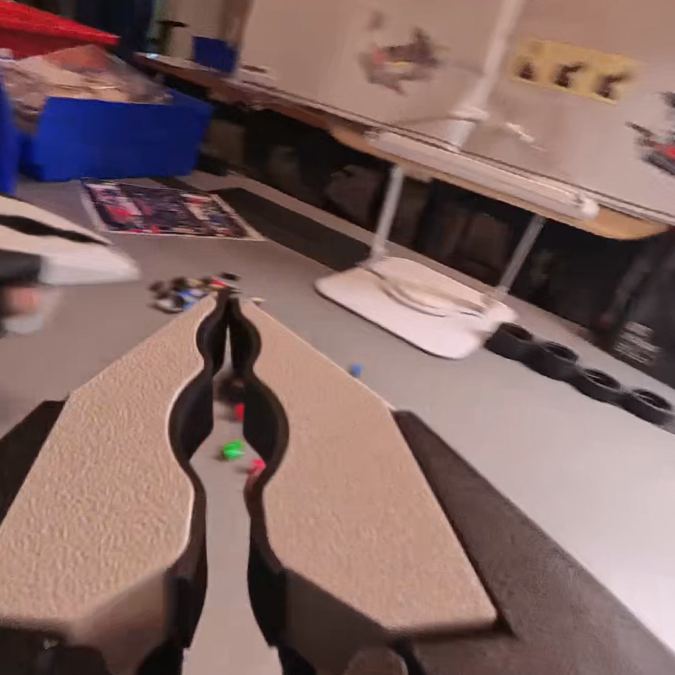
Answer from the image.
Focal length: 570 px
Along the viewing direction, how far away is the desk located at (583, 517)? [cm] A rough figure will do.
The desk located at (583, 517) sits about 42 centimeters away.
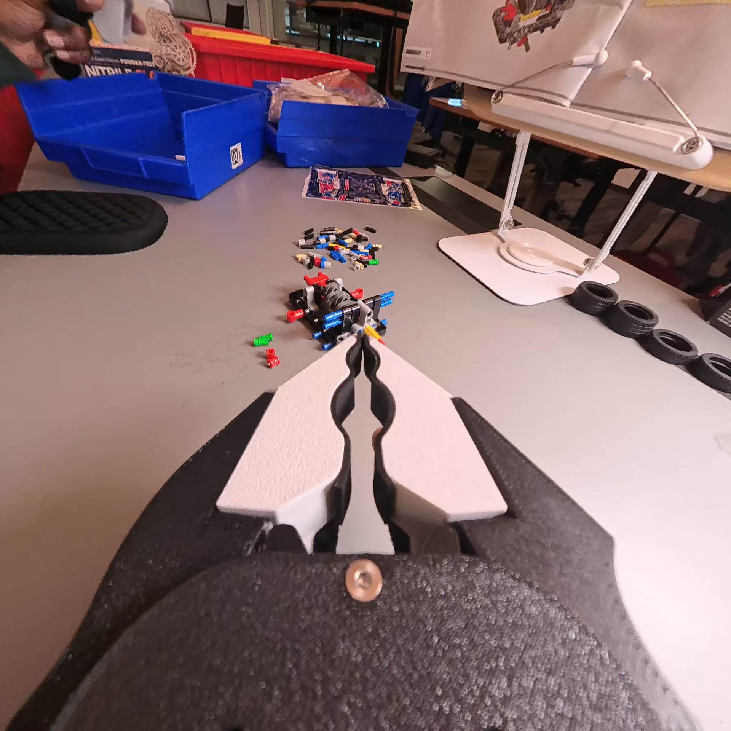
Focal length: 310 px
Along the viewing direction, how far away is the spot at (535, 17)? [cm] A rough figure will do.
The spot at (535, 17) sits about 30 centimeters away.
